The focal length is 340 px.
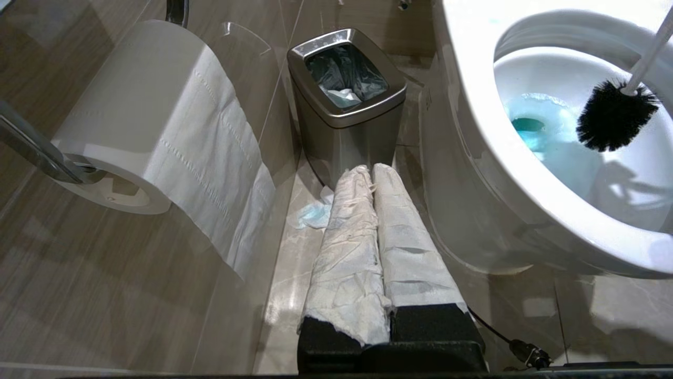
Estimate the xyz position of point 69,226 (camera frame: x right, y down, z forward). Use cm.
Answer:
(-19.1, 2.1, 23.9)

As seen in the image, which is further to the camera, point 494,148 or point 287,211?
point 287,211

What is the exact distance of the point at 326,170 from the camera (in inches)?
30.90

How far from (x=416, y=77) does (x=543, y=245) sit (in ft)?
2.597

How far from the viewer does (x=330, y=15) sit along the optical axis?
1.030 meters

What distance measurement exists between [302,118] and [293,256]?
1.032 feet

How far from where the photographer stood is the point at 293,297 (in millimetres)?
742

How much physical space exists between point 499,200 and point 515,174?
0.055m

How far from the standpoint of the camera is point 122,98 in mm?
181

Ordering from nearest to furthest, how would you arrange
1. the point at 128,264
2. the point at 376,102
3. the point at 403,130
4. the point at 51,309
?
the point at 51,309
the point at 128,264
the point at 376,102
the point at 403,130

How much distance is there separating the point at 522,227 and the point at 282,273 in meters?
0.518

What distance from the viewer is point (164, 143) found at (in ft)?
0.614

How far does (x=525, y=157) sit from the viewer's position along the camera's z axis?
1.311 ft

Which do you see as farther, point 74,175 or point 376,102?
point 376,102

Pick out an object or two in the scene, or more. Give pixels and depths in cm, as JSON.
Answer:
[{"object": "toilet-paper roll", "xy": [157, 120], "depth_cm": 18.6}]

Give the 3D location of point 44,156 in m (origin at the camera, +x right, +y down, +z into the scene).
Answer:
(-0.138, -0.020, 0.157)

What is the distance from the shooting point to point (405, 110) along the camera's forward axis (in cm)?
101.4

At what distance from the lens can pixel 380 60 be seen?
2.224 feet
